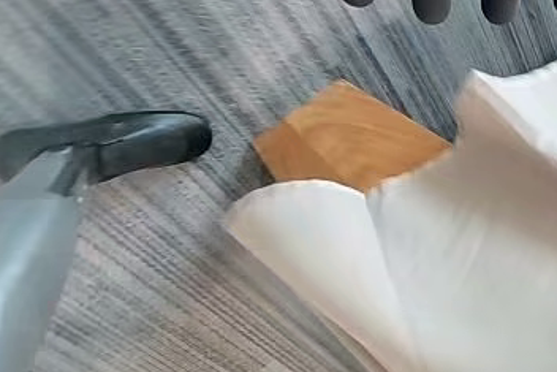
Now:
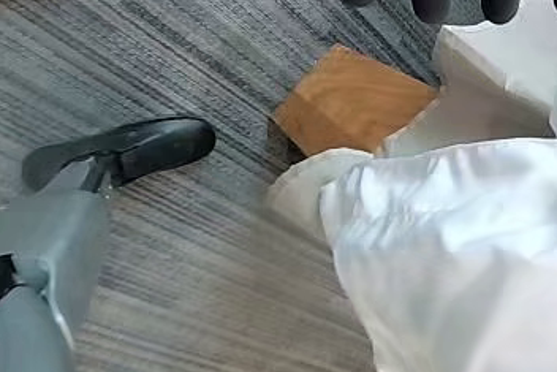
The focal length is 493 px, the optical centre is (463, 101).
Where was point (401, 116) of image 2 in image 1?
[404, 164]
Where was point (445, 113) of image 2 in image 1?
[458, 168]
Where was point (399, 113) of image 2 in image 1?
[402, 161]
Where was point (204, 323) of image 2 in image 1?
out of view
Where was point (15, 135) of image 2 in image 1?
out of view
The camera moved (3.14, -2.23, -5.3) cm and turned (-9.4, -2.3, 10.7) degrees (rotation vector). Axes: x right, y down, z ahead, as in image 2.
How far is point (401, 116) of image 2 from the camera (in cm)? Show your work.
Same point in image 1: (404, 164)
Lens distortion: small
With the camera's turn undone = (404, 164) rotated by (9.4, 2.3, -10.7) degrees = (429, 91)
Disparity in x = 429 - 401 = 28 px
Pixels from centre = 429 - 463 = -34 px
Depth = (focal length · move right - pixels from centre · move ahead) / disparity = (493 · 3.14 - (-34) · (-5.3)) / 28 = (1548.02 - 180.2) / 28 = 1367.82 / 28 = 48.9 cm
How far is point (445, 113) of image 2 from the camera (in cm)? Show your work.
Same point in image 1: (458, 168)
Lens distortion: small
With the camera's turn undone = (458, 168) rotated by (9.4, 2.3, -10.7) degrees = (483, 85)
Disparity in x = 483 - 445 = 38 px
Pixels from centre = 483 - 463 = 20 px
Depth = (focal length · move right - pixels from centre · move ahead) / disparity = (493 · 3.14 - 20 · (-5.3)) / 38 = (1548.02 - (-106)) / 38 = 1654.02 / 38 = 43.5 cm
